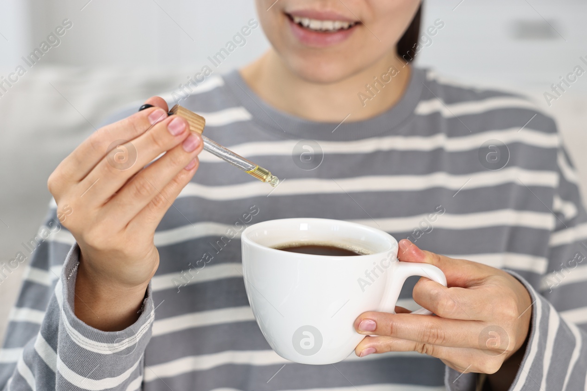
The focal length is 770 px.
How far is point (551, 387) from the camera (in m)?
0.597
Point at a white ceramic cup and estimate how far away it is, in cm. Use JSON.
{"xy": [321, 284], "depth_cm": 45.8}
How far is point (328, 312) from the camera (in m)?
0.468
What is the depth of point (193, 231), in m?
0.676
